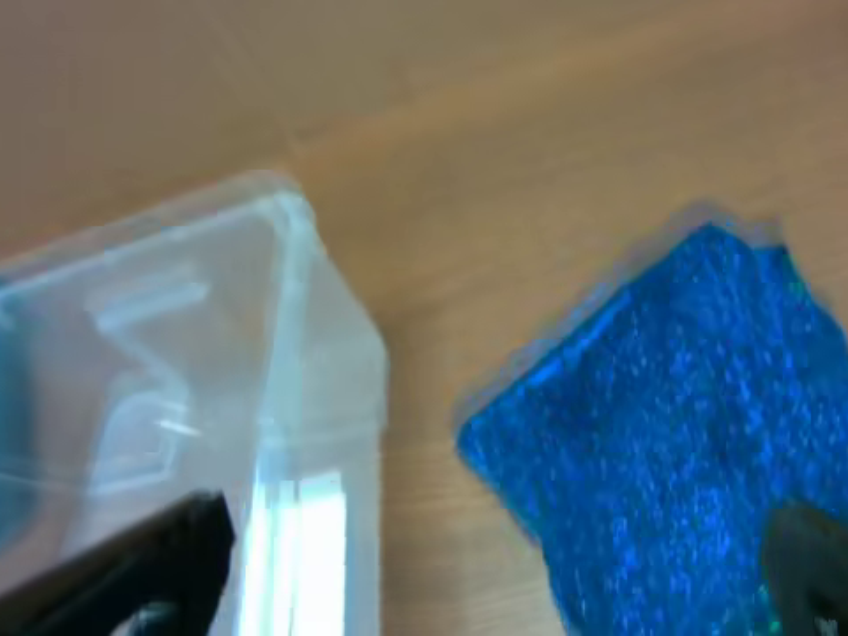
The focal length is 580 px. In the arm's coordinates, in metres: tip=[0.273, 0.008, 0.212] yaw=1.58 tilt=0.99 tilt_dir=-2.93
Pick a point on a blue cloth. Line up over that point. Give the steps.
Blue cloth: pixel (698, 414)
Going straight down, the gripper lands at: (626, 608)
Error right in the image: about 0.049 m
Error up in the image: about 0.096 m
Image right, in the arm's axes = (cos(yaw), sin(yaw)) = (cos(1.58), sin(1.58)) = (-0.009, 1.000)
Image up, in the arm's axes = (-sin(yaw), cos(yaw)) = (-1.000, -0.009)
Move = error right * image right + error up * image up = 0.049 * (-0.009, 1.000) + 0.096 * (-1.000, -0.009) = (-0.096, 0.048) m
Target = tip + move = (0.273, 0.008) + (-0.096, 0.048) = (0.177, 0.056) m
Distance to move = sqrt((-0.096)^2 + 0.048^2) = 0.107 m
Lined up already (within 0.02 m)? 0.107 >= 0.02, so no
